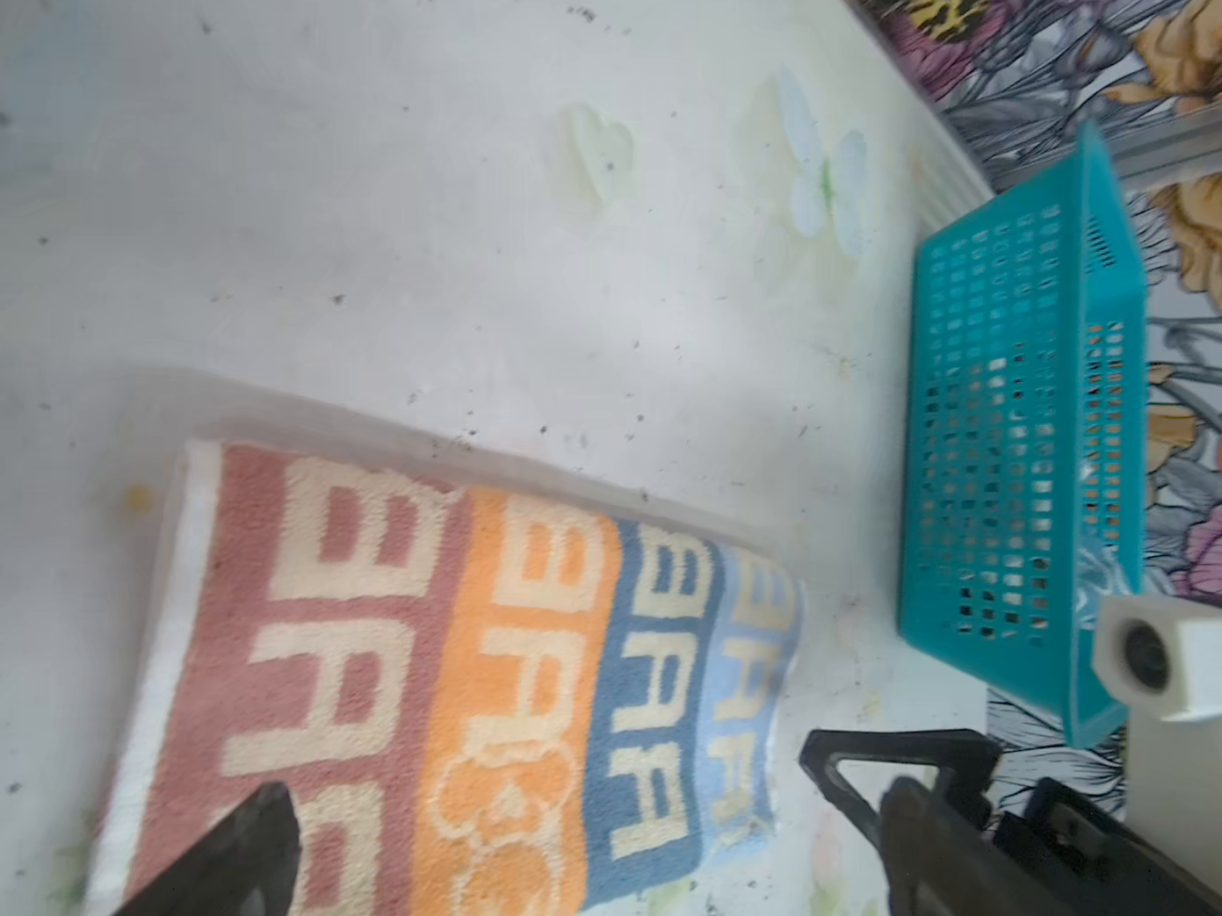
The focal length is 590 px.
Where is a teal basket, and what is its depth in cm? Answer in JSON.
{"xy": [1026, 418], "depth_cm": 35.8}
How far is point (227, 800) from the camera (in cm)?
14.1
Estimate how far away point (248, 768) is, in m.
0.144
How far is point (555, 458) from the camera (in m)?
0.222
